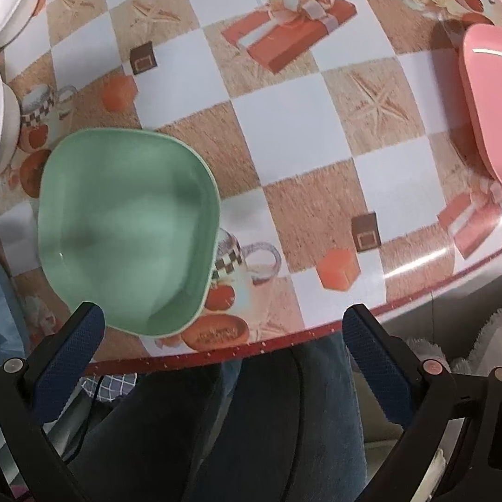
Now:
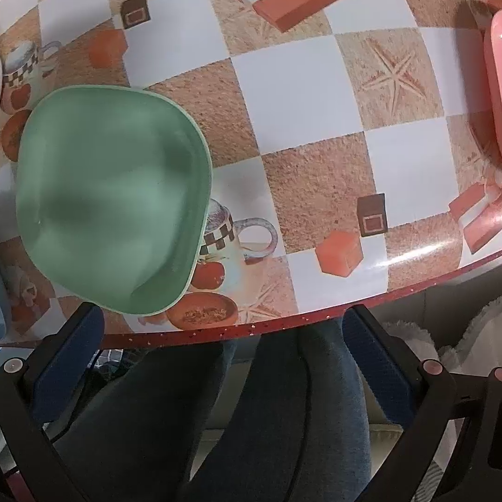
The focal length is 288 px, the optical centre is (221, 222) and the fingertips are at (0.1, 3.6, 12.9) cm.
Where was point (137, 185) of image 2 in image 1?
[151, 218]
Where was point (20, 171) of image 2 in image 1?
[41, 207]
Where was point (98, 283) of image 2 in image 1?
[117, 309]
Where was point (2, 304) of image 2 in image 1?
[22, 335]
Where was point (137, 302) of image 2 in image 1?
[154, 326]
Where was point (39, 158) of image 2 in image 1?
[59, 195]
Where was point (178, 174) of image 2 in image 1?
[189, 206]
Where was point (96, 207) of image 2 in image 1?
[114, 239]
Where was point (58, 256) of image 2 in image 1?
[78, 286]
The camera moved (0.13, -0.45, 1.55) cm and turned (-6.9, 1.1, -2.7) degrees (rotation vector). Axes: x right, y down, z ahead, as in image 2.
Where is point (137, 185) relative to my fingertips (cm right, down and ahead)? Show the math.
Match in image 1: (151, 218)
Lens distortion: too large to triangulate
Depth ≈ 14.1 cm
Right of the camera ≈ -4.3 cm
Down from the camera ≈ -1.9 cm
From the fingertips = (right, down, depth) - fingertips = (-4.3, -1.9, 14.1) - (0.1, 3.6, 12.9) = (-4.4, -5.5, 1.2) cm
Would the fingertips close on that exact spot? no
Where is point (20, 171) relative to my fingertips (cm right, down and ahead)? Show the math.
Match in image 1: (41, 207)
Lens distortion: too large to triangulate
Depth ≈ 13.6 cm
Right of the camera ≈ -11.7 cm
Down from the camera ≈ -2.9 cm
From the fingertips = (right, down, depth) - fingertips = (-11.7, -2.9, 13.6) - (0.1, 3.6, 12.9) = (-11.8, -6.5, 0.7) cm
Would the fingertips close on that exact spot? no
